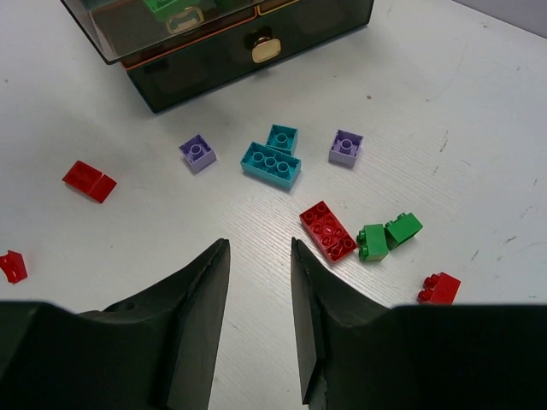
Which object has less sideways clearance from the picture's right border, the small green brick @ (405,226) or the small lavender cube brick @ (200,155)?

The small green brick.

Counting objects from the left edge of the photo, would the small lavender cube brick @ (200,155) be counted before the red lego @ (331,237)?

Yes.

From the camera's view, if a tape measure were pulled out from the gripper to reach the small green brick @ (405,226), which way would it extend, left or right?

Right.

